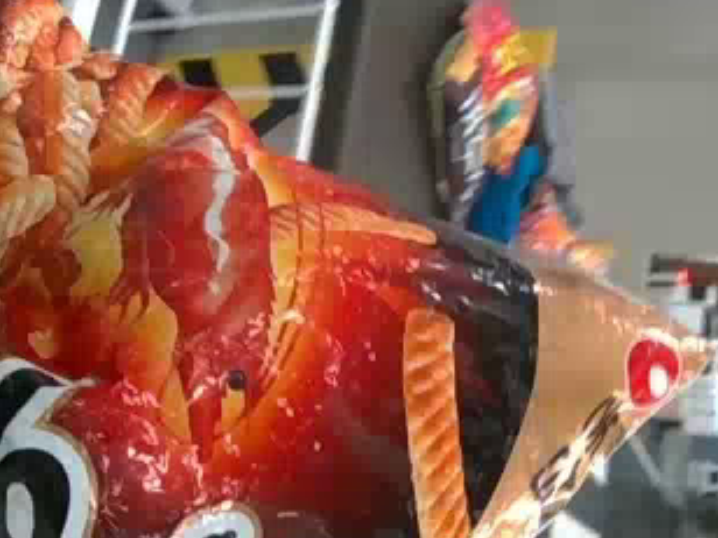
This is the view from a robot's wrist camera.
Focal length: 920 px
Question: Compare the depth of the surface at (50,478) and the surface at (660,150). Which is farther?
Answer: The surface at (660,150).

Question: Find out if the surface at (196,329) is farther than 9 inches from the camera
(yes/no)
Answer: No.

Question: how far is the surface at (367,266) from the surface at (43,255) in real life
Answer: 2.0 inches.

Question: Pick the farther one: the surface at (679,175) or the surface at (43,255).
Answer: The surface at (679,175).

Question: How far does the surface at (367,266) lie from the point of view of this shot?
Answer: 5.0 inches.

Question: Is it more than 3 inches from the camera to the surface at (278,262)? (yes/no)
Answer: Yes.

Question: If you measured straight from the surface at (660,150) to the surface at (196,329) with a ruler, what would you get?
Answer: 60.4 inches.

